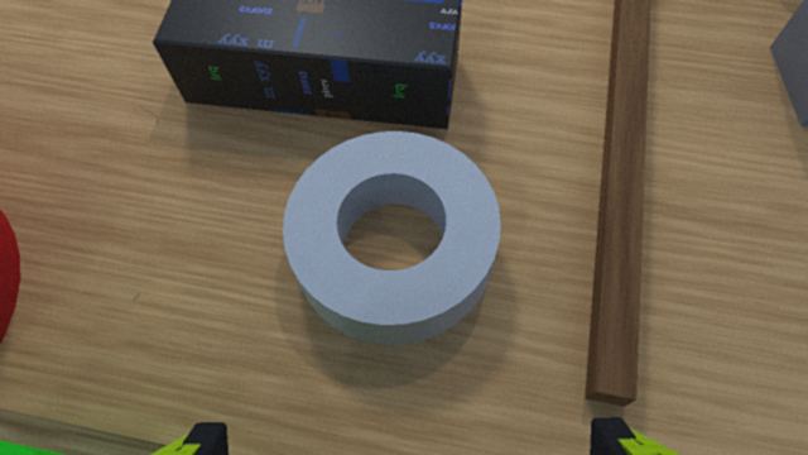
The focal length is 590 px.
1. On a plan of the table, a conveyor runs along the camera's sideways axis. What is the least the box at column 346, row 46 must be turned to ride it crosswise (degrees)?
79°.
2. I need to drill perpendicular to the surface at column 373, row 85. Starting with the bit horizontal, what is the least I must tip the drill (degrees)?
0°.
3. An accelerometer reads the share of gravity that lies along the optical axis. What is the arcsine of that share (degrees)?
63°.
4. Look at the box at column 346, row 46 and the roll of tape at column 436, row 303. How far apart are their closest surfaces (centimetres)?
1.6 centimetres.
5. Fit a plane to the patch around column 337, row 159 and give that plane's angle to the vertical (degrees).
90°.
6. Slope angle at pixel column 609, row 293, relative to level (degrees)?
0°.
